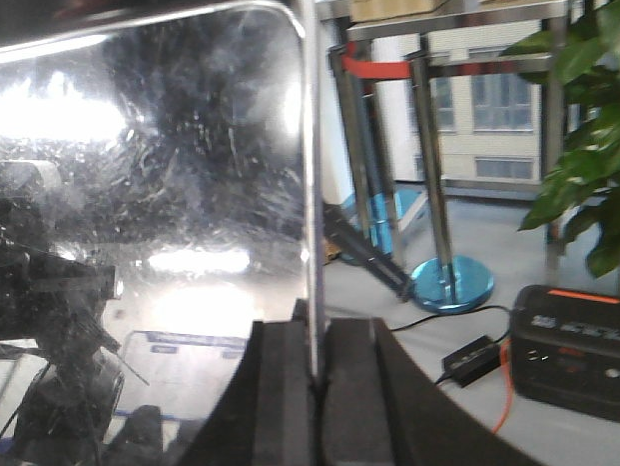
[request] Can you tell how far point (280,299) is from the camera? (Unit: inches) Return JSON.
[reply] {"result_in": 6.5}
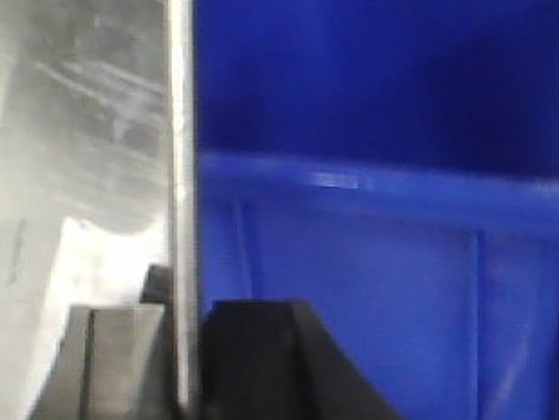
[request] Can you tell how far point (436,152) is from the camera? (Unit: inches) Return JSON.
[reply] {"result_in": 29.9}
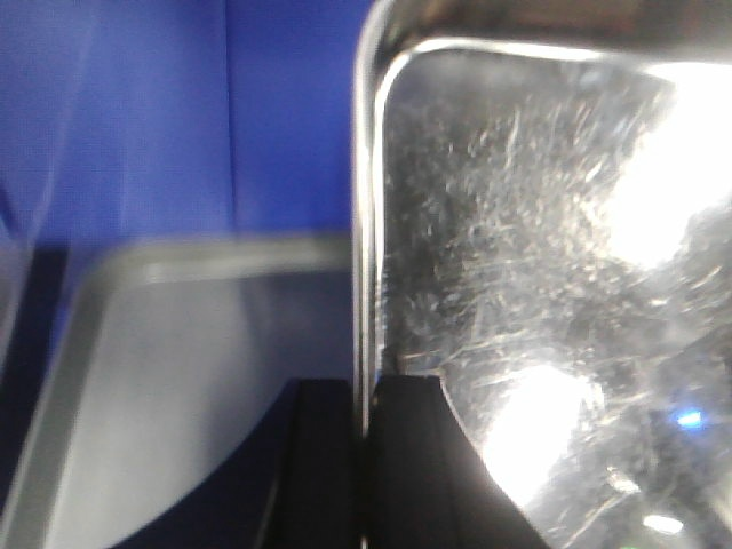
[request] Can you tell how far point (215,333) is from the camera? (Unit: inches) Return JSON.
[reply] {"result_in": 11.3}
